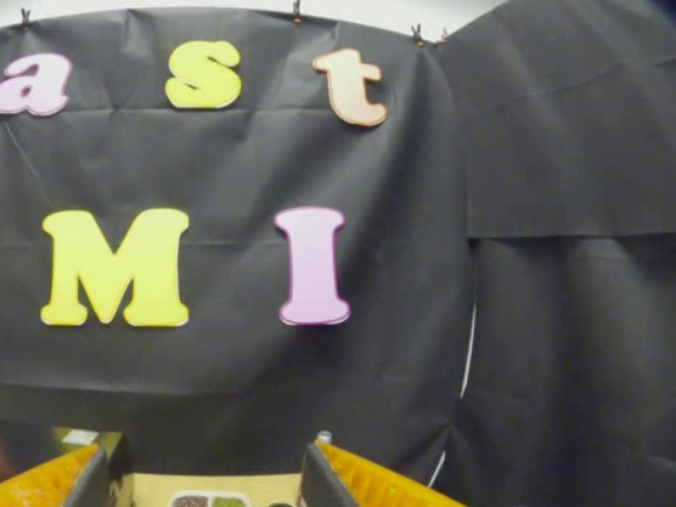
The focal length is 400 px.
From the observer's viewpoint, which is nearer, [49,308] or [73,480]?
[73,480]

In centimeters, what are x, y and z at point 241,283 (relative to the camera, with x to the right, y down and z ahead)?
(-21.0, 7.5, 82.9)

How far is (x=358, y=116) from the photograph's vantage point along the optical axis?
103.6 cm

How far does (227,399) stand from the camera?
76.9 cm

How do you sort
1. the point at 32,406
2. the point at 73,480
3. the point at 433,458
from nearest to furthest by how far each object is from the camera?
1. the point at 73,480
2. the point at 32,406
3. the point at 433,458

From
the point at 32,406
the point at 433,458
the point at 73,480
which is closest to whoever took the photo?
the point at 73,480

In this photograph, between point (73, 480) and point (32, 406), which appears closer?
point (73, 480)

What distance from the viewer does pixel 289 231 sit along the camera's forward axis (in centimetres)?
87.4

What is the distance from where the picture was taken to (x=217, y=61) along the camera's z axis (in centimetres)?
96.3

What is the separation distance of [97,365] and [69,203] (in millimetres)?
442

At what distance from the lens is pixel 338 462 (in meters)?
0.123

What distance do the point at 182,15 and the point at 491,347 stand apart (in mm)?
1364

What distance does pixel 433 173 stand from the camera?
1.020 m

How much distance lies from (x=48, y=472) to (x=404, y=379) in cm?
88.7

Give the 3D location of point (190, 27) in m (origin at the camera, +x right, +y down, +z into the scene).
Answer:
(-0.363, -0.817, 0.958)

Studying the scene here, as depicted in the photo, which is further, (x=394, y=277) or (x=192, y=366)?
(x=394, y=277)

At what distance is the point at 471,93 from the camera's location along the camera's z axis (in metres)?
0.999

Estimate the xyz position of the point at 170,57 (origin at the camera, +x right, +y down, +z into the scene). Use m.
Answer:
(-0.411, -0.663, 0.921)

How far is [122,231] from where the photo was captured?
2.572ft

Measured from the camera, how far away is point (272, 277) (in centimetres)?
85.1

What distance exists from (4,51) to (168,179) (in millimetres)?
794

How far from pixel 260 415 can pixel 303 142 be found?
0.748 metres

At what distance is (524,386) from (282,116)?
92.1 centimetres
